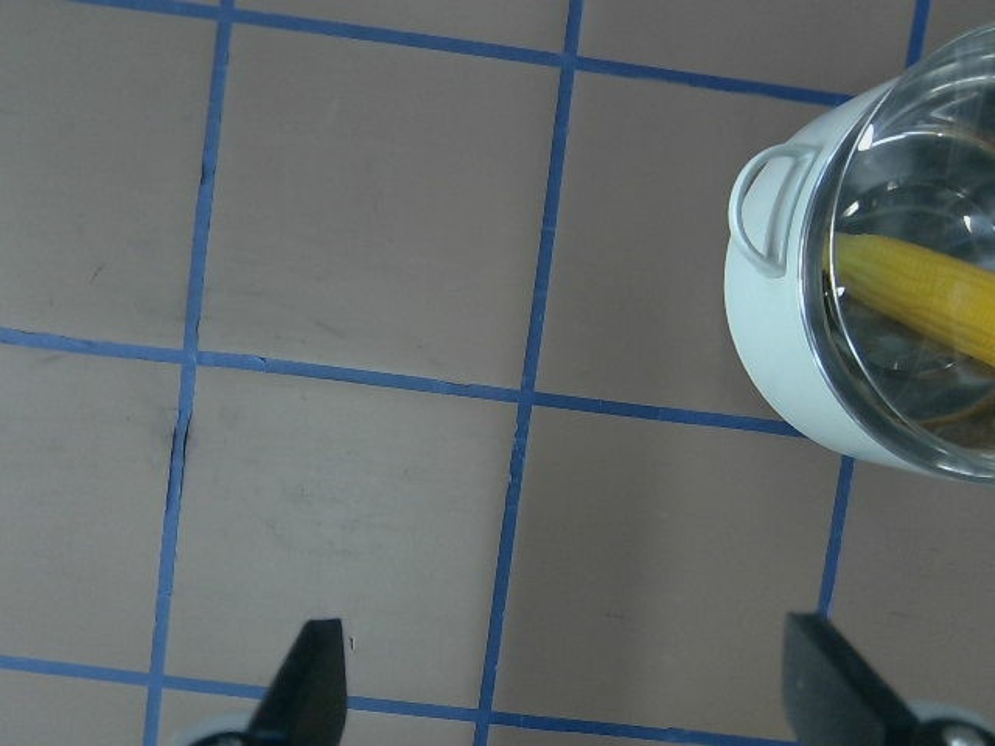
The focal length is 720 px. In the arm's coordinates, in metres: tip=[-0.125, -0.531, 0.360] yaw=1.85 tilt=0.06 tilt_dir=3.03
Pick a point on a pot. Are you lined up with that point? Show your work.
Pot: pixel (776, 358)
Going straight down, the gripper lands at: (507, 432)
Error right in the image ~ 0.161 m
Error up in the image ~ 0.055 m
Image right, in the arm's axes = (cos(yaw), sin(yaw)) = (cos(1.85), sin(1.85)) = (-0.276, 0.961)
Image up, in the arm's axes = (-sin(yaw), cos(yaw)) = (-0.961, -0.276)
Move = error right * image right + error up * image up = 0.161 * (-0.276, 0.961) + 0.055 * (-0.961, -0.276) = (-0.097, 0.140) m
Goal = tip + move = (-0.125, -0.531) + (-0.097, 0.140) = (-0.222, -0.391) m
Length of the move = sqrt((-0.097)**2 + 0.140**2) = 0.170 m
Lined up (within 0.02 m)? 0.170 >= 0.02, so no
